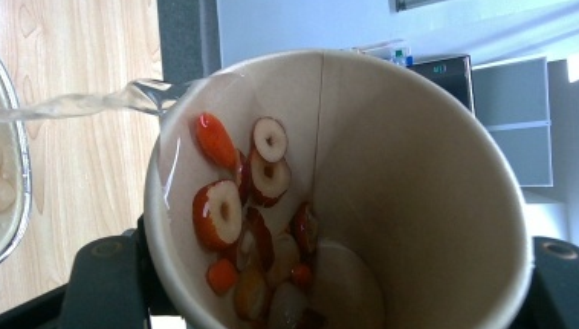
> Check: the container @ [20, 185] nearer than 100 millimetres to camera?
No.
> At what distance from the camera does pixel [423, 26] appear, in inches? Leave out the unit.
50.3
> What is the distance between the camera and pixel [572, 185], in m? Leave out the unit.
1.893
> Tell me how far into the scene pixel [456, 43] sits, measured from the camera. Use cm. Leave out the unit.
142.3
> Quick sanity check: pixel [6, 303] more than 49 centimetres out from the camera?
No.
